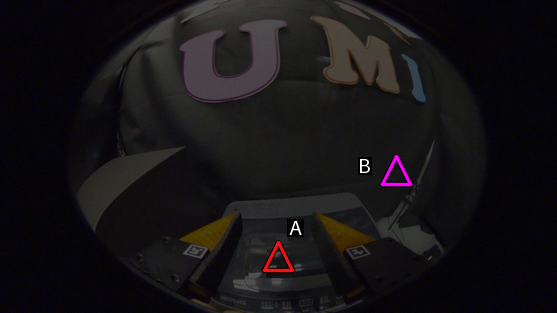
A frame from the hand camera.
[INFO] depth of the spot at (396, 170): 18.4in
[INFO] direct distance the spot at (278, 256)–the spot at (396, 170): 23.1in
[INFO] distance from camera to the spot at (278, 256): 8.4in
